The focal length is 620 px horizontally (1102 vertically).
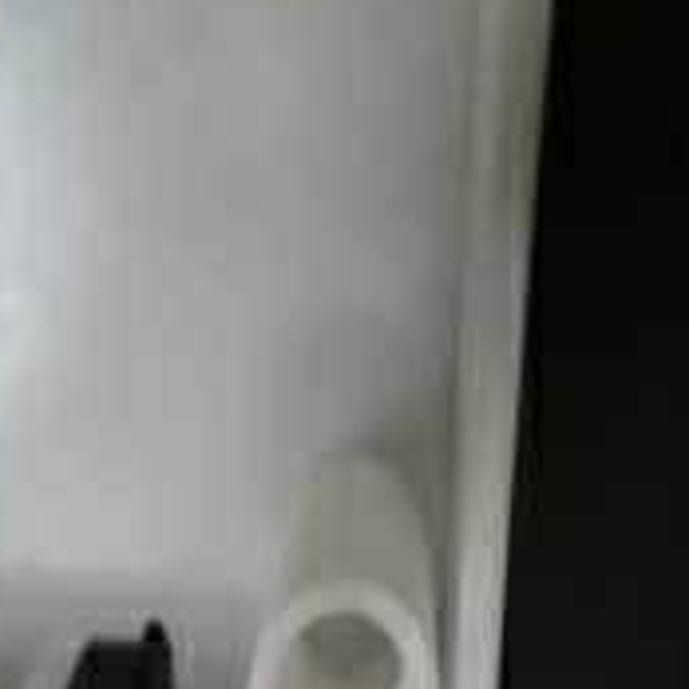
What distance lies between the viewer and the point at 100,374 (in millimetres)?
126

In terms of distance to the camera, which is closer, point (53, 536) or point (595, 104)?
point (595, 104)

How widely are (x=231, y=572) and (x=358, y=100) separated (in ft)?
0.200

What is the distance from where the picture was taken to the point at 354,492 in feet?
0.383

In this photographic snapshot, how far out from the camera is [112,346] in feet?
0.410

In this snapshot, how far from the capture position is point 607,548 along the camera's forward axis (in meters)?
0.129

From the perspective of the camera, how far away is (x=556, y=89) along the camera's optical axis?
11.1 cm

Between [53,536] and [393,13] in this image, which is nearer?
[393,13]

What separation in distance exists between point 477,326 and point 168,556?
0.069 m

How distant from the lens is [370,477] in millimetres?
120

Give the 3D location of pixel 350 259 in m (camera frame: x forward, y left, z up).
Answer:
(0.118, -0.001, 0.009)

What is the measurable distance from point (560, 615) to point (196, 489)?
0.078 m

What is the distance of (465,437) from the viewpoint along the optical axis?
12.0 cm

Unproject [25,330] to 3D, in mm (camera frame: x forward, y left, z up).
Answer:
(126, 61, 1)

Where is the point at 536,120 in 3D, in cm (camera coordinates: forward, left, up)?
(11.1, -3.5, 2.3)

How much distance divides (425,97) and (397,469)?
0.042m

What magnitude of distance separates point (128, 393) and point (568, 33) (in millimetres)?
91

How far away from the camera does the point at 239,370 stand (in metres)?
0.124

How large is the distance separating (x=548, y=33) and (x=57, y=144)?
89 mm

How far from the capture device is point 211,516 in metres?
0.130
